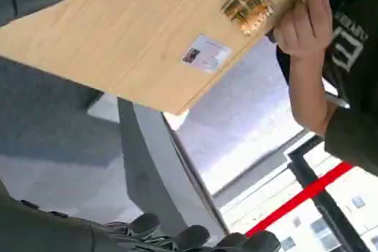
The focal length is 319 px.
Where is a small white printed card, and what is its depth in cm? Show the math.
Pixel: (205, 54)
Edges: (199, 69), (214, 40)
Apparent size = √((214 - 199)² + (69 - 40)²) = 33 px
True size ≈ 5.3 cm
Depth = focal length · true size / apparent size = 319 · 5.3 / 33 = 51.2 cm
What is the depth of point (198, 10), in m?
0.427
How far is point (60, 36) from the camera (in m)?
0.373
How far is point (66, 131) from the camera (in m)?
1.711
